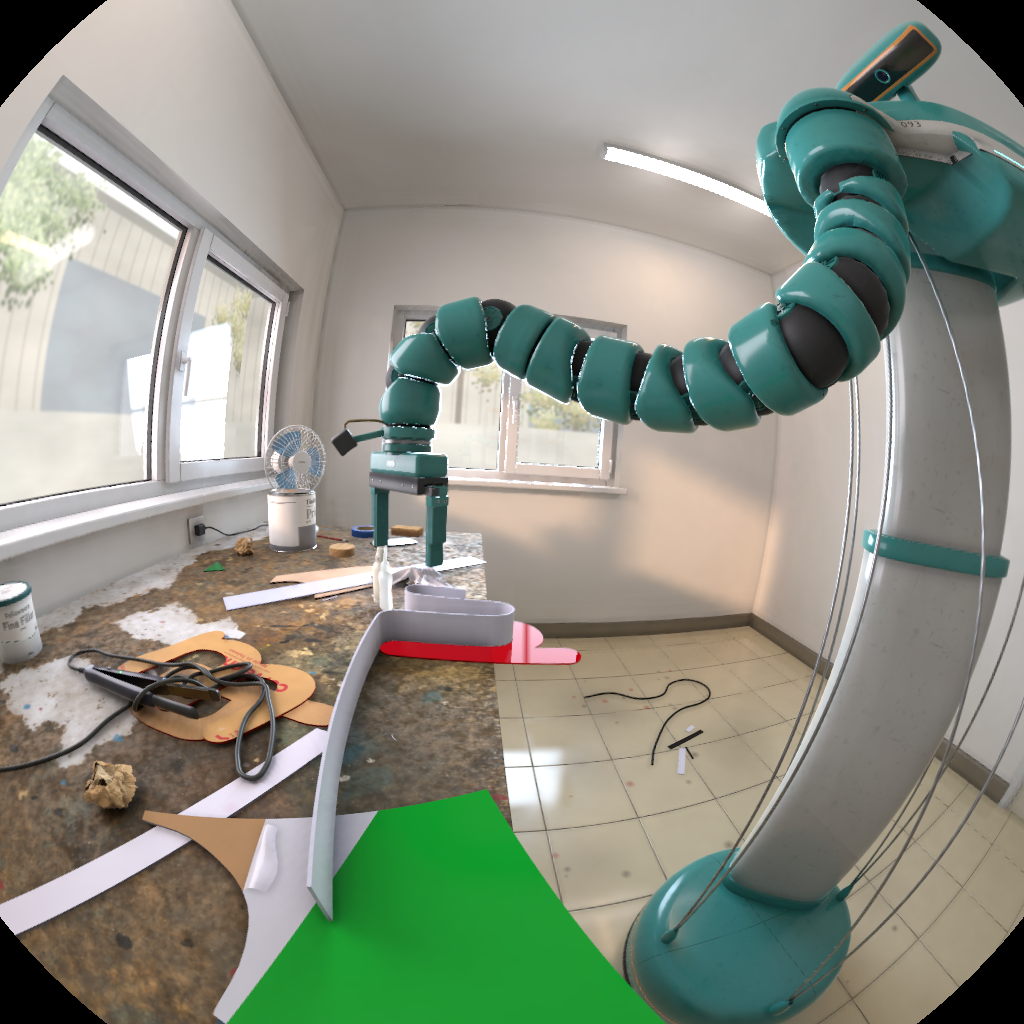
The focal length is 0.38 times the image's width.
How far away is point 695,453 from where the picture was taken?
2220 mm

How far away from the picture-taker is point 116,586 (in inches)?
23.25

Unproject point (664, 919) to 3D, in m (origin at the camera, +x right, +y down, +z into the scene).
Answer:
(0.318, 0.850, 0.456)

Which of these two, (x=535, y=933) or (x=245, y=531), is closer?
(x=535, y=933)

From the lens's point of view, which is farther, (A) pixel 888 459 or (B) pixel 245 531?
(B) pixel 245 531

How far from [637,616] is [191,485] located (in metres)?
2.434

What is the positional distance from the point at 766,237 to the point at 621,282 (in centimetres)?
103.2

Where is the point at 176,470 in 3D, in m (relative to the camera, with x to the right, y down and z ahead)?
(-1.102, -0.136, 0.958)

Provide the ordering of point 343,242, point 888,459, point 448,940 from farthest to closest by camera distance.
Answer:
1. point 343,242
2. point 888,459
3. point 448,940

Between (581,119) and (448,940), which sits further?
(581,119)

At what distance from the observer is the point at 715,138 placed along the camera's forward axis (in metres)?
0.992

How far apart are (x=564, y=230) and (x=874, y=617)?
2.420m

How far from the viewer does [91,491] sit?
0.600 m

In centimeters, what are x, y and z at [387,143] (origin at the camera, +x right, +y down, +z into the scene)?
(-59.4, -175.7, 122.3)

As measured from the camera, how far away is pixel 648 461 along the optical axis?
7.213 ft

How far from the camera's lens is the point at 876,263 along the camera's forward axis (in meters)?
0.186

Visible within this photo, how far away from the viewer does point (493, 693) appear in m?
0.501

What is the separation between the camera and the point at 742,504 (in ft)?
7.565

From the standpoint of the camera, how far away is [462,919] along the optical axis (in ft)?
0.562

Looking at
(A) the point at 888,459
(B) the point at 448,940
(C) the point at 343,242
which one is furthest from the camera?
(C) the point at 343,242

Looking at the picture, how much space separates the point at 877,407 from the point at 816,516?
2.533 ft

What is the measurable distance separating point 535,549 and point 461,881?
2.015 metres

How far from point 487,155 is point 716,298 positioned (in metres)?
1.662
